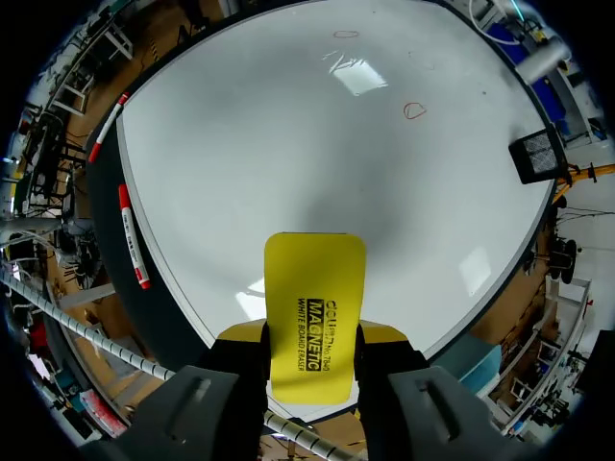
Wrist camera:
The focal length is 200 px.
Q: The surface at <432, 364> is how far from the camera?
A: 7.8 inches
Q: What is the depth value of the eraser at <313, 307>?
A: 3.5 inches
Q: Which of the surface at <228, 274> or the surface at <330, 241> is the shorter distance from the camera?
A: the surface at <330, 241>
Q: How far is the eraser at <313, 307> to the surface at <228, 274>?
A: 5.1 inches
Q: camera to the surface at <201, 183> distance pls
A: 7.3 inches
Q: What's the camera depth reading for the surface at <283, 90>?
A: 7.3 inches
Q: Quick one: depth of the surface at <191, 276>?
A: 7.3 inches
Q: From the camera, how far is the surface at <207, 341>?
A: 7.4 inches
